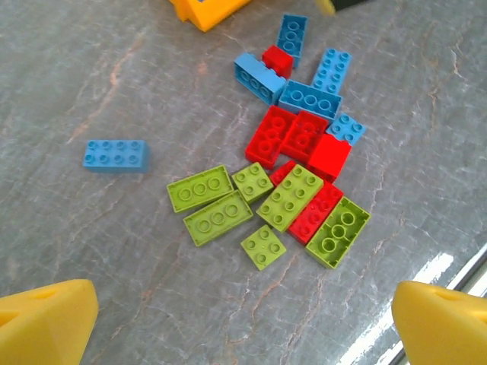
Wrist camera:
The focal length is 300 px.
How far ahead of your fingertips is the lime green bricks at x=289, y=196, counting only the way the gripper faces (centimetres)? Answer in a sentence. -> Ignoring sideways offset, the lime green bricks at x=289, y=196 is ahead of the fingertips along the gripper's axis by 18.2 centimetres.
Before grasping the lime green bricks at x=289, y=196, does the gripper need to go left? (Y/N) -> N
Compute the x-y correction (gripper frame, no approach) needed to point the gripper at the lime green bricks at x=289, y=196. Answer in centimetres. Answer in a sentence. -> The in-plane displacement from the gripper axis to the lime green bricks at x=289, y=196 amounts to 4.3 centimetres right and 6.3 centimetres down.
